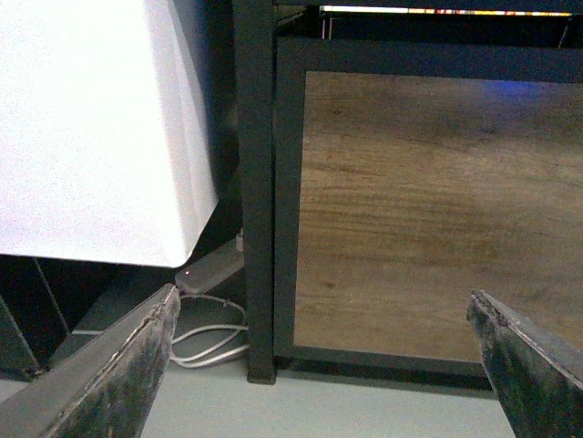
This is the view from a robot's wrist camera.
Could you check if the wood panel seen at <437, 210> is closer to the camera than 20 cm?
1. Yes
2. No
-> 2
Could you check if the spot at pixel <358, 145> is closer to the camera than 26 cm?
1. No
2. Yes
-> 1
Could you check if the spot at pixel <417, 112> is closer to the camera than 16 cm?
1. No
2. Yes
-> 1
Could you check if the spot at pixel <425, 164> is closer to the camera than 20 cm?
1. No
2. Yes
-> 1
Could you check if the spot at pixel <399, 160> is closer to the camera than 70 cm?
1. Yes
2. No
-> 1
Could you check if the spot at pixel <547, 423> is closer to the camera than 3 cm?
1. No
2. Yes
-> 1
